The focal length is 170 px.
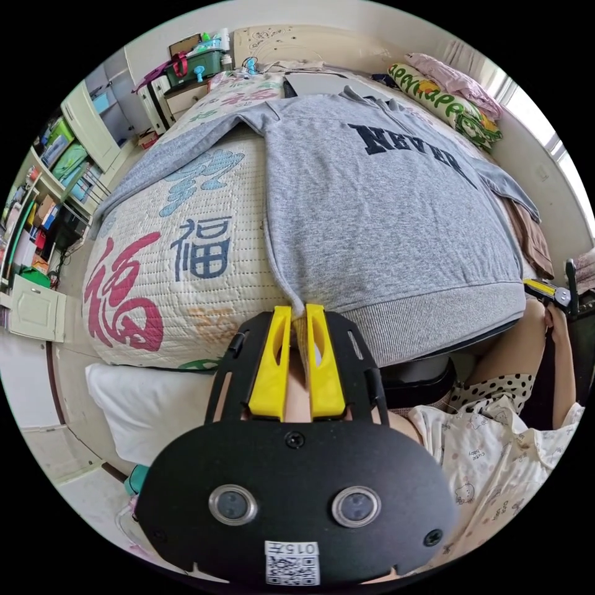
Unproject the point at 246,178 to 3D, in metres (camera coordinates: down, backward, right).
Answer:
(-0.225, -0.256, -0.093)

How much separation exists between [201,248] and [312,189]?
0.600 ft

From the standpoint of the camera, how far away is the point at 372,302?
18.9cm

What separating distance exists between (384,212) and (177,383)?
18.78 inches

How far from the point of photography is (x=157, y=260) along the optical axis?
199mm

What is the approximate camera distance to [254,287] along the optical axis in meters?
0.208

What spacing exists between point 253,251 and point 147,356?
0.274 m

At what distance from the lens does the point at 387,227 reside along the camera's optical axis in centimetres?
21.8

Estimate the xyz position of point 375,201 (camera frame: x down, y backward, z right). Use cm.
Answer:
(-15.8, -22.7, 11.9)

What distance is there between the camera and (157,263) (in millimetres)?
198

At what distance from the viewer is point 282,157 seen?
246 mm

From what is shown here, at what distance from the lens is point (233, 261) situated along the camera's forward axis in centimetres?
20.8

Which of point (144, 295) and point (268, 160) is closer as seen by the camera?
point (144, 295)

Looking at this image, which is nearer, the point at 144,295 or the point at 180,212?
the point at 144,295

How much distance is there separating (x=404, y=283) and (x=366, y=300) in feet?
0.201

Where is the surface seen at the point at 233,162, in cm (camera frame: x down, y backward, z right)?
(-28.4, -26.5, -13.2)

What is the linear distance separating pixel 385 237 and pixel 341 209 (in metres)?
0.073

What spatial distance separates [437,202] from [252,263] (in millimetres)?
360

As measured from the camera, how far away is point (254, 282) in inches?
8.16

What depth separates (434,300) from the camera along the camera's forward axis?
192 millimetres
